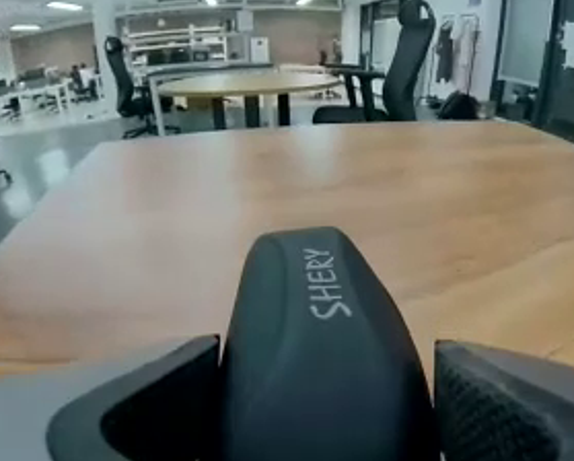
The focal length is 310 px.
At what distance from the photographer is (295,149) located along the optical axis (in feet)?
1.54

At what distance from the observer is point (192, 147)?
49.7cm

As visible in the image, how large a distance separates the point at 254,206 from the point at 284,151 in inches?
7.23

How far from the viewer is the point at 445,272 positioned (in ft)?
0.69

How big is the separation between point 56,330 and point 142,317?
2.33 inches

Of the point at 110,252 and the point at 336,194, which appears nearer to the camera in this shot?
the point at 110,252

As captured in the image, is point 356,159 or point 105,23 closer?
point 356,159

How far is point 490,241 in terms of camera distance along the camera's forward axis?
9.25 inches

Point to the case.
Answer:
(313, 396)

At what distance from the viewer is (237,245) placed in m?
0.26

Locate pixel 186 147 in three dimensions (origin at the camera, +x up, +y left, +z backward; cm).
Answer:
(13.6, 17.1, -50.3)

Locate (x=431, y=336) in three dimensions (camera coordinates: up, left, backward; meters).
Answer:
(-0.063, -0.081, -0.164)

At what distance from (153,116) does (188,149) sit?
328.1cm

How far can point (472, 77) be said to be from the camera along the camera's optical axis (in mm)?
3471

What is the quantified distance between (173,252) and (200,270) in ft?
0.12

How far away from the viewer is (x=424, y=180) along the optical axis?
1.162 ft

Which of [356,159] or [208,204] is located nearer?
[208,204]

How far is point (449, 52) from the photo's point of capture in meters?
3.71
